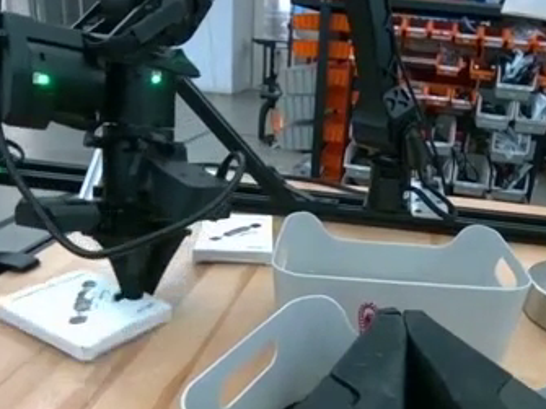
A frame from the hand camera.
Input: What's the distance from my viewpoint to the spot at pixel 64,398?
Output: Around 36.9cm.
Input: Camera-wise, the spot at pixel 175,401 or the spot at pixel 263,31, which is closer?
Output: the spot at pixel 175,401
Input: How far is the spot at pixel 346,90 from where the picture was taken?
Output: The spot at pixel 346,90 sits about 258.4cm away.
